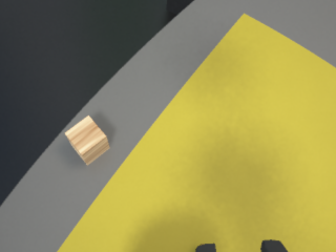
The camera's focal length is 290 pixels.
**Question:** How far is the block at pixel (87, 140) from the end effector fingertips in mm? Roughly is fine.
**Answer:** ~193 millimetres

